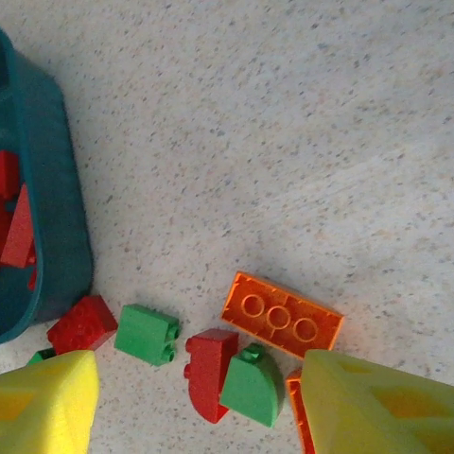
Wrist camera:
1. If I add a logo on one half, which half keeps it off the red lego seen at (82, 323), right or left?
right
2. Someone directly behind the camera, looking where it looks, wants to face the red lego seen at (82, 323). Should they turn right or left?
left
